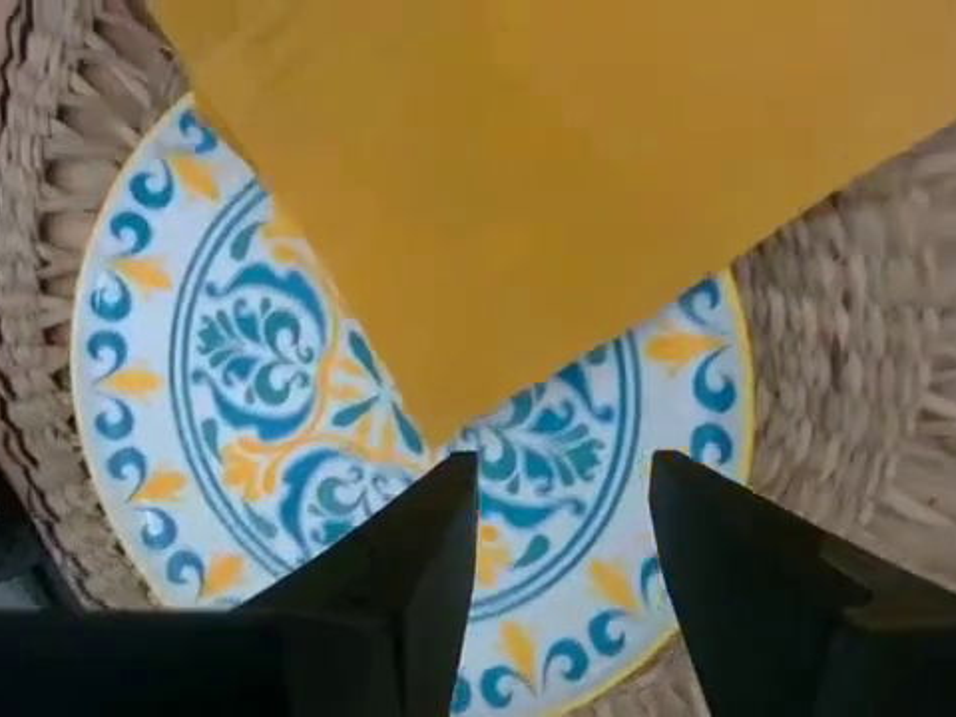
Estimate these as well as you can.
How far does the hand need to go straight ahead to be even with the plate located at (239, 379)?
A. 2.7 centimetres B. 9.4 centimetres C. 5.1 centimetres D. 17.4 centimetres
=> B
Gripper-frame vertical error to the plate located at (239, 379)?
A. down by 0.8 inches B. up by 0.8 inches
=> A
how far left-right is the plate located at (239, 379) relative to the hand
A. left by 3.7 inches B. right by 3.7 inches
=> A
